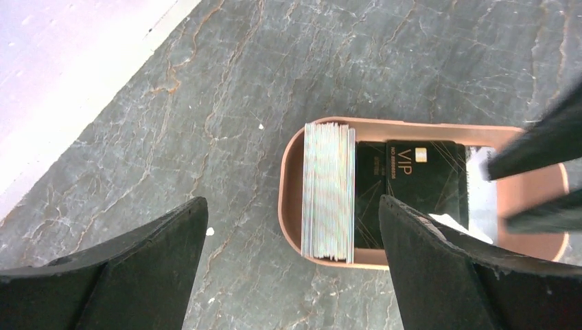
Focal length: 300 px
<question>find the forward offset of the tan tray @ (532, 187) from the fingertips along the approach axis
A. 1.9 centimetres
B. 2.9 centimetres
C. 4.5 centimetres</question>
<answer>C</answer>
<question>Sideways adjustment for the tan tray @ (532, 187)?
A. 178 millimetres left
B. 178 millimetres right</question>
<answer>B</answer>
